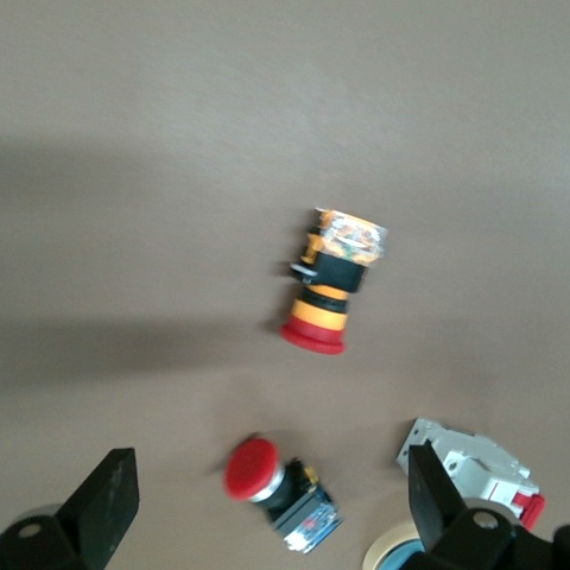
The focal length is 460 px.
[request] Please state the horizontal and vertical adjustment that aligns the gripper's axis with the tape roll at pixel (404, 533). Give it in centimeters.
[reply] It's 8.9 cm to the right and 14.7 cm down.
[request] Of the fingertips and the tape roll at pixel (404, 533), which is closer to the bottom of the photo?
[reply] The tape roll at pixel (404, 533) is closer to the bottom edge than the fingertips.
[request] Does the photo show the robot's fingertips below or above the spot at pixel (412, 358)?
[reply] The robot's fingertips appear below the spot at pixel (412, 358) in the photo.
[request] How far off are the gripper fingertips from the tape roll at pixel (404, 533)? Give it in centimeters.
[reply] I'd put it at 23.8 cm.
